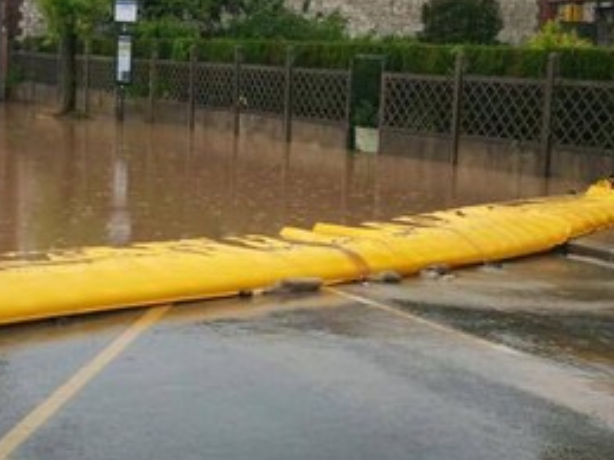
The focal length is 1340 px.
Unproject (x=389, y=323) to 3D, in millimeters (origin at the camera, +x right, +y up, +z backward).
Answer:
(572, -649, -9334)

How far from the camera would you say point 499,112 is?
21.1 meters

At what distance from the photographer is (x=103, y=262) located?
975 centimetres

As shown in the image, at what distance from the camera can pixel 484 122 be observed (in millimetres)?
21394

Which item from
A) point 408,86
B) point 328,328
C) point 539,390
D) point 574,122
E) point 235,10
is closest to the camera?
point 539,390

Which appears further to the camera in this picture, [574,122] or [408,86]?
[408,86]

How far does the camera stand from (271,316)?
9.48 meters

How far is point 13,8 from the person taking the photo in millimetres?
41816

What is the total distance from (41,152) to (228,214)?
8.55m

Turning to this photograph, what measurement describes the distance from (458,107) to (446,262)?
33.3 ft

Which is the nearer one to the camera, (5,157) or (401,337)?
(401,337)

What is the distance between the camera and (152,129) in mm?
29762

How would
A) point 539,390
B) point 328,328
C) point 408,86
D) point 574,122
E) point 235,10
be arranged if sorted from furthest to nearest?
point 235,10
point 408,86
point 574,122
point 328,328
point 539,390

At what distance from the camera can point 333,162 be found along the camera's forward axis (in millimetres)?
22235

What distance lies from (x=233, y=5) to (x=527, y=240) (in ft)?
88.3

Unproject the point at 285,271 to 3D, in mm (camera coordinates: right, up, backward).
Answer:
(-171, -327, -10576)

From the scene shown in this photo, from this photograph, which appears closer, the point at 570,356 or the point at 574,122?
the point at 570,356

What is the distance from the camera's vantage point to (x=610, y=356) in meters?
8.65

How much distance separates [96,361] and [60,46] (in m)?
29.5

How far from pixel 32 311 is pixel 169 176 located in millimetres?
10140

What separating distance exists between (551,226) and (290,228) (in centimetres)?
261

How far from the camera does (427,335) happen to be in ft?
29.5

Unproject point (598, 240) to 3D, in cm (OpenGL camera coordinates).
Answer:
(291, -11, -1359)
